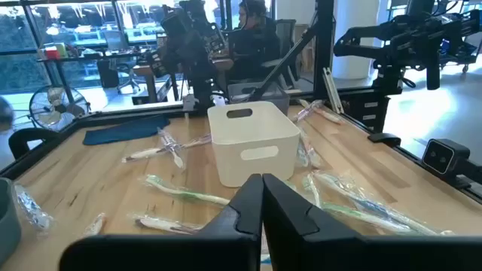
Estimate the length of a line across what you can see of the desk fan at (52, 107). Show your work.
Actual size ≈ 67.4 cm
Endpoints: (33, 120), (77, 91)
Size in the image = √((77 − 33)² + (120 − 91)²) = 53 px
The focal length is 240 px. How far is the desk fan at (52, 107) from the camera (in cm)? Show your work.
Distance = focal length × actual size / size in the image = 240 × 67.4 / 53 = 305.2 cm
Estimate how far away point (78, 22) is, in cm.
388.7
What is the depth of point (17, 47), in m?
3.925
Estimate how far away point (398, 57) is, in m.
0.742
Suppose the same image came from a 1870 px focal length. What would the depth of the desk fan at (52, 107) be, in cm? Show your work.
Distance = focal length × actual size / size in the image = 1870 × 67.4 / 53 = 2378.1 cm
